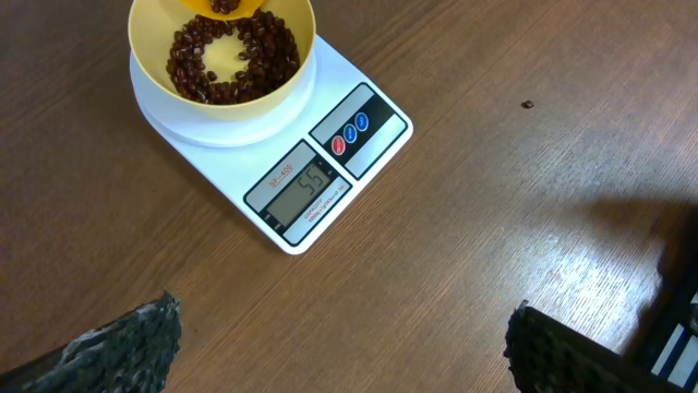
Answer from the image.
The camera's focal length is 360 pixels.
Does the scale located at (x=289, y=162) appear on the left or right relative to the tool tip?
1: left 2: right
1
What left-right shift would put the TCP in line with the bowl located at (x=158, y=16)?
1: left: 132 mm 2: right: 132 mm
1
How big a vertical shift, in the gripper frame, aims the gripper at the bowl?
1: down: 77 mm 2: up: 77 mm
2
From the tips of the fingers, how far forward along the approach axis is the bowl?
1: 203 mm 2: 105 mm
1
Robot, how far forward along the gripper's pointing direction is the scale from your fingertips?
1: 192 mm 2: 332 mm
1
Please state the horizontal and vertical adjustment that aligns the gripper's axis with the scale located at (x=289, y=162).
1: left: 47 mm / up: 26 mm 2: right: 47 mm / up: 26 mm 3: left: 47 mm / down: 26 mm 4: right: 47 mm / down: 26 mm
3
